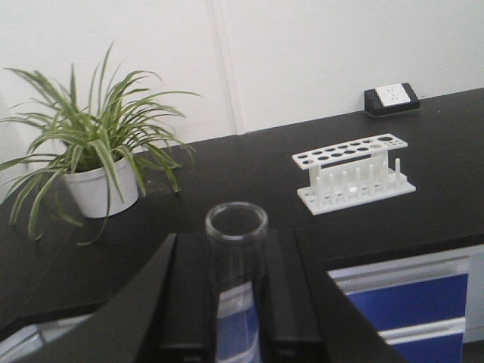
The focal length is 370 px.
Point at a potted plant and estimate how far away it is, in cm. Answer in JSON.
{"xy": [100, 135], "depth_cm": 80.3}
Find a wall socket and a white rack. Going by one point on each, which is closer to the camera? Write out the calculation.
Wall socket: at (392, 94), depth ~ 122.9 cm
White rack: at (364, 181), depth ~ 77.0 cm
Compare the depths: 77.0 < 122.9
Closer to the camera: white rack
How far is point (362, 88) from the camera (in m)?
1.266
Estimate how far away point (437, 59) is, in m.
1.247
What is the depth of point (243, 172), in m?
0.991
